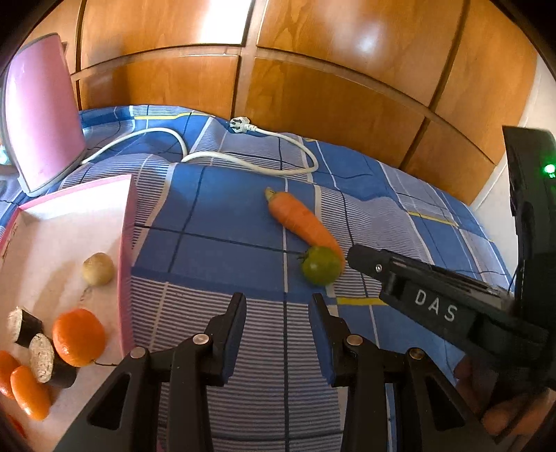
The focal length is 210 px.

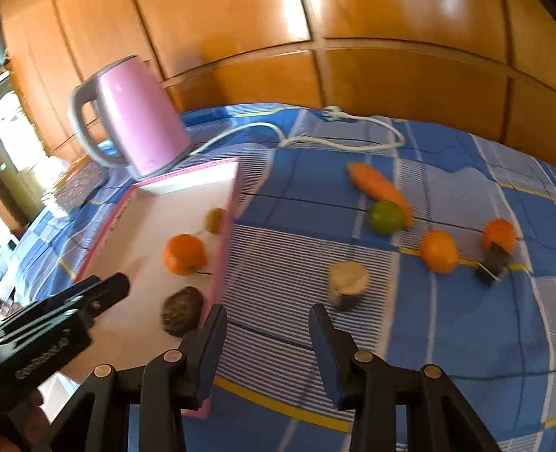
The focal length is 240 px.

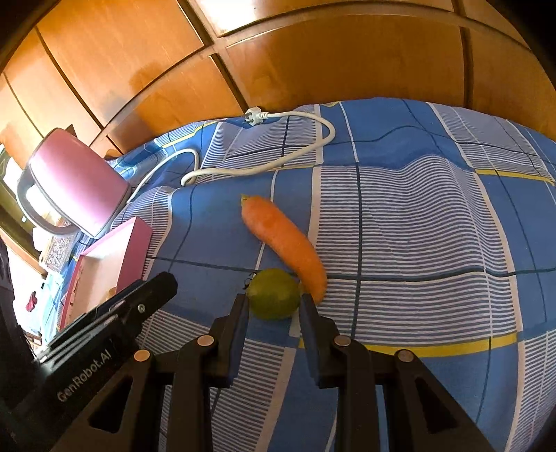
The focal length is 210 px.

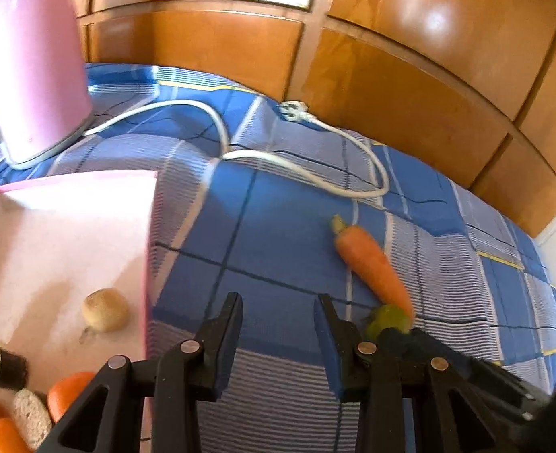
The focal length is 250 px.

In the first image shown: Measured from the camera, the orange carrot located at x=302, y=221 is 199 millimetres away.
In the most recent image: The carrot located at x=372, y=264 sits 176 millimetres from the camera.
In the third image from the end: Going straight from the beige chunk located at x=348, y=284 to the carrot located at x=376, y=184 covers 132 millimetres.
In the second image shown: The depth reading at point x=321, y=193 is 280 millimetres.
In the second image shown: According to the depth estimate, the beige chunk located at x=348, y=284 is 162 millimetres from the camera.
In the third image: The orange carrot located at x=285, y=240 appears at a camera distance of 145 millimetres.
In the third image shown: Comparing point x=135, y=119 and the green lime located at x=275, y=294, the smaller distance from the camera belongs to the green lime located at x=275, y=294.
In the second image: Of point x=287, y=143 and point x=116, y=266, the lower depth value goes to point x=116, y=266.
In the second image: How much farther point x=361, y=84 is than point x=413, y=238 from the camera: 174 millimetres.
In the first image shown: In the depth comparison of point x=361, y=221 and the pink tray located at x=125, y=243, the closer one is the pink tray located at x=125, y=243.
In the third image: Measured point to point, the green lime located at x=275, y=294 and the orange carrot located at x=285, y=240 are 41 millimetres apart.
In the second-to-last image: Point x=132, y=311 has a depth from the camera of 94 millimetres.
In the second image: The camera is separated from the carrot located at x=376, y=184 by 244 millimetres.
